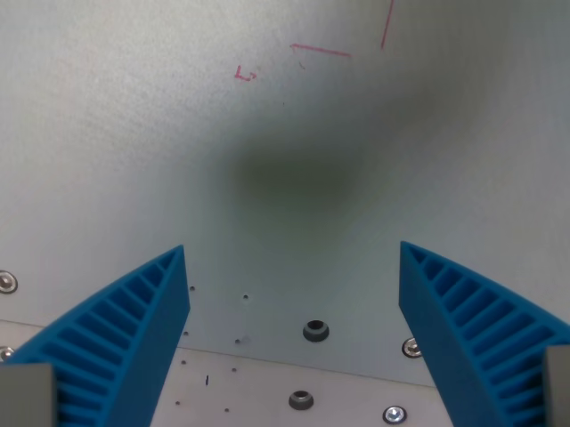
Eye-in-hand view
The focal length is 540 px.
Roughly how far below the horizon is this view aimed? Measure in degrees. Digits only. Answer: 67
